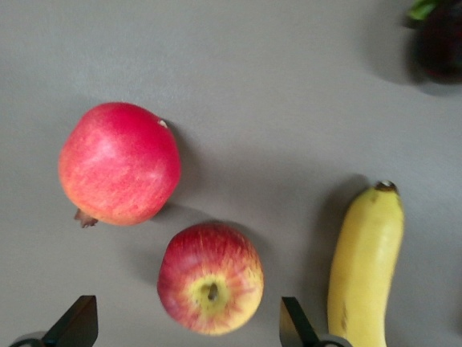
Forward gap along the gripper's pointing direction between gripper tips and the apple @ x=210, y=278? Give it in centimetres. Answer: Approx. 3 centimeters
can u tell if the apple @ x=210, y=278 is left or right of gripper Answer: Right
